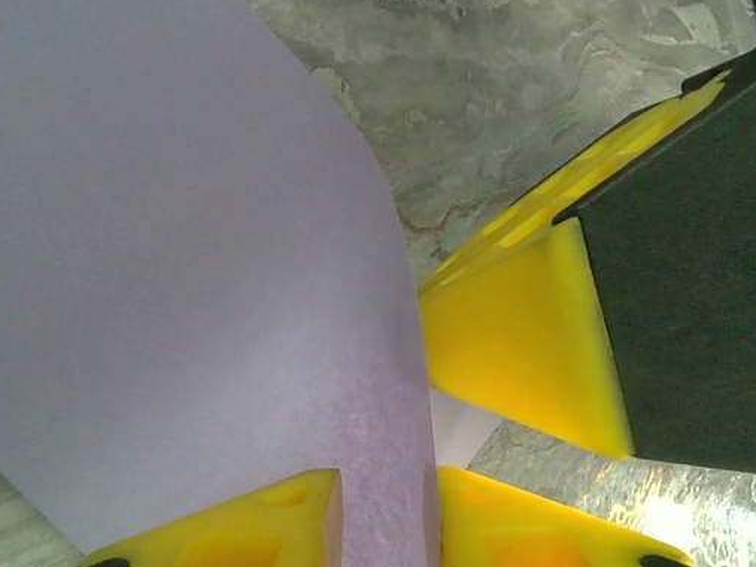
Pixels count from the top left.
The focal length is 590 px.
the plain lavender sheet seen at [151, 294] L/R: left
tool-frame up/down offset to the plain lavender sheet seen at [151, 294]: up 16 mm
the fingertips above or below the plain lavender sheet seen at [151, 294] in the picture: below
